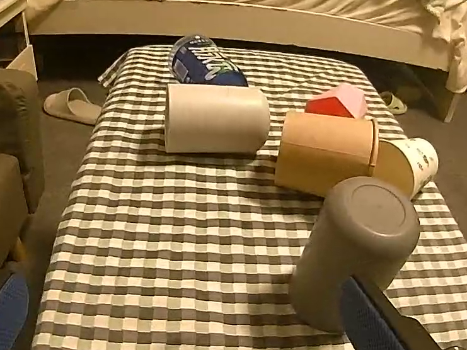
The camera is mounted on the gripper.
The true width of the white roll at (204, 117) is 6.7 cm.
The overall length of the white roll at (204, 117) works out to 10.4 cm.
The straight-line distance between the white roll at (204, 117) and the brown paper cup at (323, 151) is 11.7 cm.
